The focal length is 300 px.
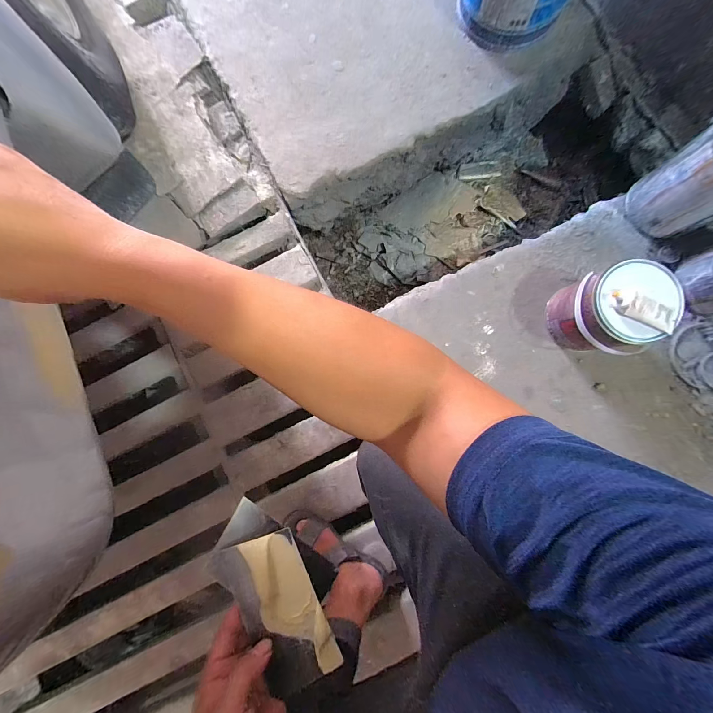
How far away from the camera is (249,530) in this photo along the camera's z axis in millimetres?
322

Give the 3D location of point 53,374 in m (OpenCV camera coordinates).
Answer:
(-0.264, 0.015, 0.263)

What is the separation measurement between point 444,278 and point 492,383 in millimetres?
280

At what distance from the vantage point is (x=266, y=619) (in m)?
0.289

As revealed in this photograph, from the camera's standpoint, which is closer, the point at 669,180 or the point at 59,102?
the point at 59,102

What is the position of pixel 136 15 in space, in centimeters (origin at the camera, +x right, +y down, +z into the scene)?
(-65.0, -100.9, 89.3)

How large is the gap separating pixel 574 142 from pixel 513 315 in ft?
2.236

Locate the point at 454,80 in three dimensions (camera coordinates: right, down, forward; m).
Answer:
(0.262, -0.734, 0.805)

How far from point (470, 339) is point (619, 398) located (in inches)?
14.67

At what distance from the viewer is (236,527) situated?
319 millimetres

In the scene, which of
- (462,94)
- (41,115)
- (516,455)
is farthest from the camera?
(462,94)

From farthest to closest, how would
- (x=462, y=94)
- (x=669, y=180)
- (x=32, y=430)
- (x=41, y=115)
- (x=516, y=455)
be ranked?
1. (x=462, y=94)
2. (x=669, y=180)
3. (x=41, y=115)
4. (x=32, y=430)
5. (x=516, y=455)

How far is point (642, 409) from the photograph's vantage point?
0.702m

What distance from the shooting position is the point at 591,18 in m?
0.785

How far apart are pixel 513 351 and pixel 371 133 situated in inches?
26.63

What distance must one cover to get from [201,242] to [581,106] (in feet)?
3.776

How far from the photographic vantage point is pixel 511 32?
75.4 cm

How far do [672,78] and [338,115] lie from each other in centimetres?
82.1

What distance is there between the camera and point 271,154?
2.720 ft

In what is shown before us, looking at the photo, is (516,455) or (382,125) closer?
(516,455)

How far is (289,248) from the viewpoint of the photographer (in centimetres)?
82.6

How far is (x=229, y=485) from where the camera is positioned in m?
0.730

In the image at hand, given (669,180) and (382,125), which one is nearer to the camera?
(669,180)
